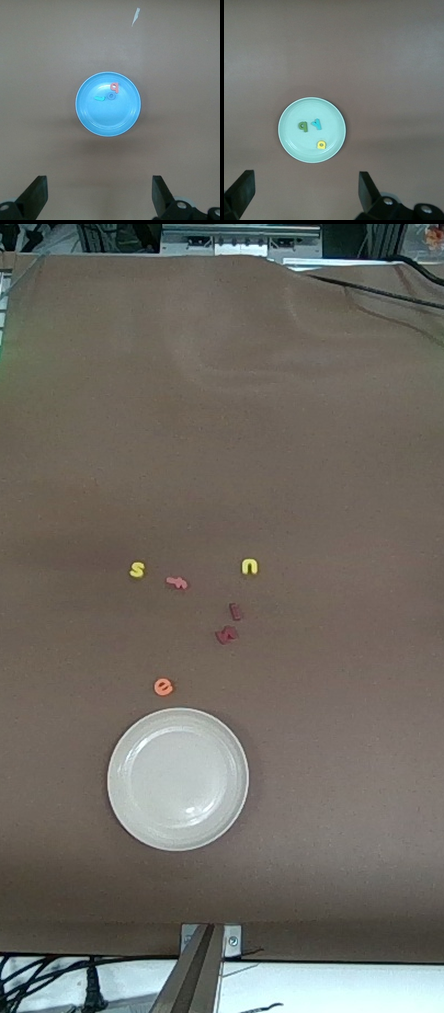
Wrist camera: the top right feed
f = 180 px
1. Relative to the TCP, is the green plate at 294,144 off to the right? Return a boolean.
false
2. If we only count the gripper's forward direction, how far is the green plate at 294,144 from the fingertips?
37.9 centimeters
